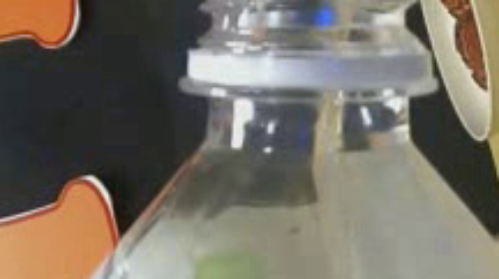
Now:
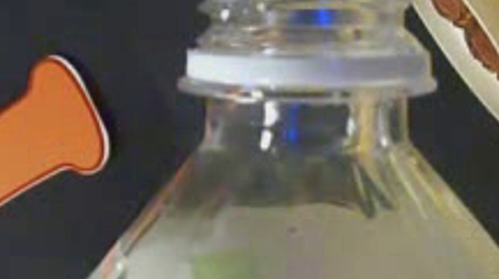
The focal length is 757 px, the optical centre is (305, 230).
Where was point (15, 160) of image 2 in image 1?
out of view
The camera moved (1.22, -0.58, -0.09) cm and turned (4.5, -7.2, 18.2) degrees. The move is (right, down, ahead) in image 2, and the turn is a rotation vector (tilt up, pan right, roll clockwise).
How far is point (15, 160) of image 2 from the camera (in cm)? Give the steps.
Same point in image 1: out of view, so can't triangulate
Depth: about 75.1 cm
